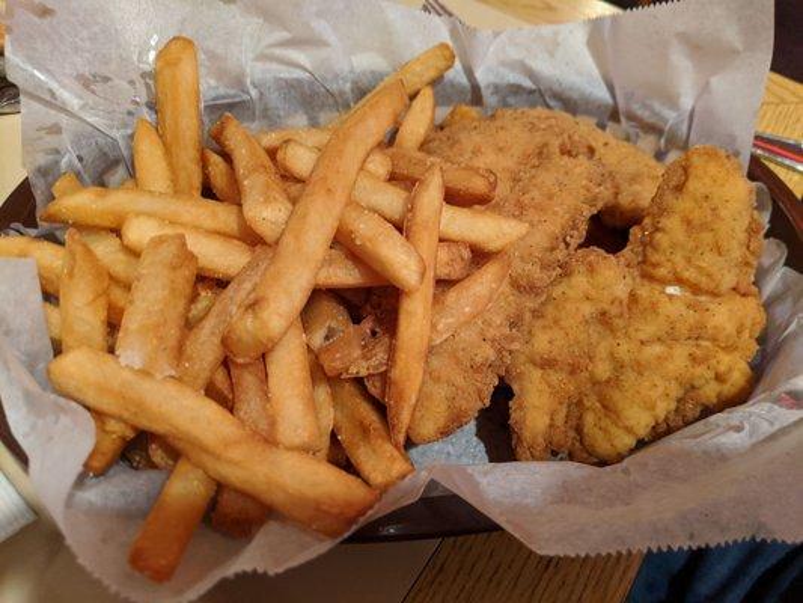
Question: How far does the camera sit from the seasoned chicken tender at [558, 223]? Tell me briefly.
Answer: Close to 37.0 centimeters.

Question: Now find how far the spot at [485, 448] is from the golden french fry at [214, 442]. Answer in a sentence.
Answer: The distance is about 10.4 centimeters.

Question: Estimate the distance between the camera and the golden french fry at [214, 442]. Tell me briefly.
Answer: 30.4 centimeters, roughly.

